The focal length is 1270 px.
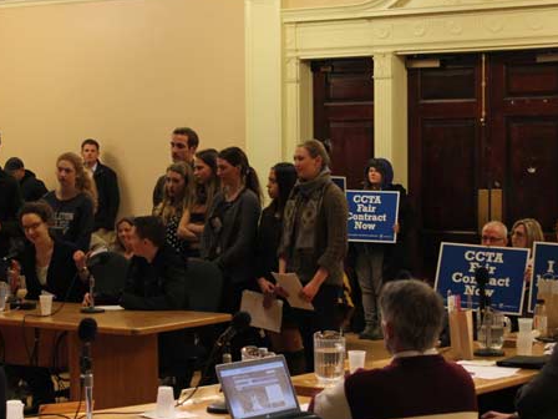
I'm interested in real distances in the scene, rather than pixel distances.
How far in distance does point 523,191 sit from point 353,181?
1.42 m

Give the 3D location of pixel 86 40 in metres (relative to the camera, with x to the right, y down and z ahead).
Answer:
(-1.71, -1.50, 11.34)

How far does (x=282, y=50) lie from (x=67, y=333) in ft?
15.1

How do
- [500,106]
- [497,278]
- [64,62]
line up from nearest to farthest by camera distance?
[497,278]
[500,106]
[64,62]

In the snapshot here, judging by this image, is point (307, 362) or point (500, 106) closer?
point (307, 362)

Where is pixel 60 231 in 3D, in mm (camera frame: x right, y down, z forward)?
(-1309, 131, 7616)

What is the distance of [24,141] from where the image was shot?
11.7m

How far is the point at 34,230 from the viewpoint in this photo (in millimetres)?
6925

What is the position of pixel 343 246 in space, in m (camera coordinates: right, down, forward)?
(0.34, 0.19, 6.73)

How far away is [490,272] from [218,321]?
1.37 m

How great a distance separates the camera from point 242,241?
279 inches

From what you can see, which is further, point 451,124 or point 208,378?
point 451,124

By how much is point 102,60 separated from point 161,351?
5.42 meters

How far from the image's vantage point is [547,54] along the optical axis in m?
9.44

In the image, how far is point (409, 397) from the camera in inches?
142

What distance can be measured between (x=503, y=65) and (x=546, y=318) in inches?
164

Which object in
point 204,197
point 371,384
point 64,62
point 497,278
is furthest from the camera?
point 64,62

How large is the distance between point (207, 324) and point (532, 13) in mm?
4122

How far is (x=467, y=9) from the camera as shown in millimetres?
9478

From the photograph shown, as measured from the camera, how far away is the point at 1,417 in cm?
365

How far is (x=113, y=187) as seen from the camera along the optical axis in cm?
1097

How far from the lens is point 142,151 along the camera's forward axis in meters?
11.0

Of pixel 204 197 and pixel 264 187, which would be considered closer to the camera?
pixel 204 197
